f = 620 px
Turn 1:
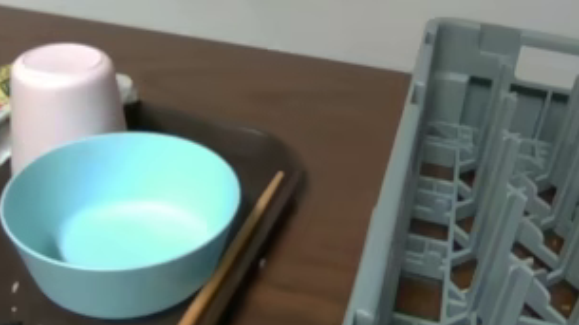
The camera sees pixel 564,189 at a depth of 407 mm.
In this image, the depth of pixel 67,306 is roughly 306 mm.
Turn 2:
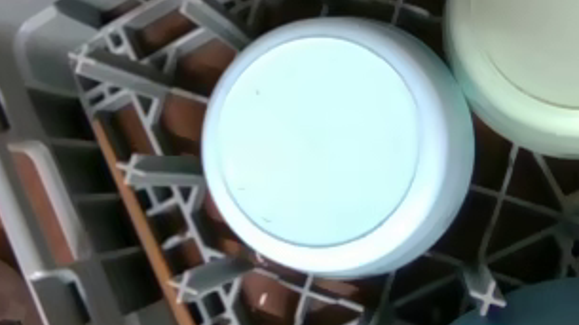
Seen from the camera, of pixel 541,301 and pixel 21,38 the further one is pixel 21,38.
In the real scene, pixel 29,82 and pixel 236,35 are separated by 109 mm, point to point.
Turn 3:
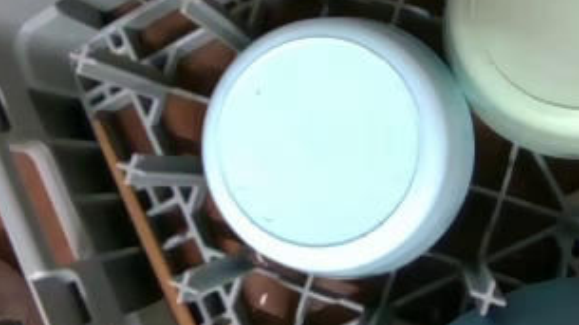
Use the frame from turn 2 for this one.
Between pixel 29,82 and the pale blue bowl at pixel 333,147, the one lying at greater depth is pixel 29,82.
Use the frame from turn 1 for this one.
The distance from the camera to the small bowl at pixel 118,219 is 373 mm.
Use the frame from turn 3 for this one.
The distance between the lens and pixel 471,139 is 245 mm.
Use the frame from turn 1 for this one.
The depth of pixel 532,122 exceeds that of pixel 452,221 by 95 mm.
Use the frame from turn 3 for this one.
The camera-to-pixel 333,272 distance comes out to 238 mm.
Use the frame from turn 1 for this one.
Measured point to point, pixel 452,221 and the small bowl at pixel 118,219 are 202 mm apart.
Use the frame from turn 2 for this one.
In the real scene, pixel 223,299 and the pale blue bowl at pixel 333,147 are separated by 132 mm, point to point.
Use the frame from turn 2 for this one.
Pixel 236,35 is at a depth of 299 mm.
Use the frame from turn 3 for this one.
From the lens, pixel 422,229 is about 231 mm away.
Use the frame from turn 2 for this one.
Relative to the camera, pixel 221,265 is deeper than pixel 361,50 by 81 mm.
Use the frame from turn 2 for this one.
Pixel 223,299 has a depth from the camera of 326 mm.
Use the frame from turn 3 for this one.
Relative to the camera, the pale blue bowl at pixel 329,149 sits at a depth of 233 mm.
